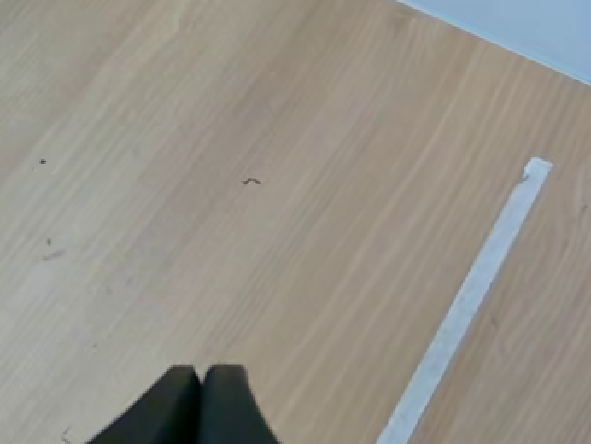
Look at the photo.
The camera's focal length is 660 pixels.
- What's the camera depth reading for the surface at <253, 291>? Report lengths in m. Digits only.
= 0.334
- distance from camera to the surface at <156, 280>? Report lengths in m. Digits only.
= 0.338
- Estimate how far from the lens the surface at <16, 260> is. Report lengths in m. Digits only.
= 0.345
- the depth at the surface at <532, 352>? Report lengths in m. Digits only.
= 0.318
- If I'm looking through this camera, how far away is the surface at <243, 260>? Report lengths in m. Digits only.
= 0.341
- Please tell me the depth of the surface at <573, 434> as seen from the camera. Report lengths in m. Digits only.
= 0.304
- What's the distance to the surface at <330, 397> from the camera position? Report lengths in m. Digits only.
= 0.313
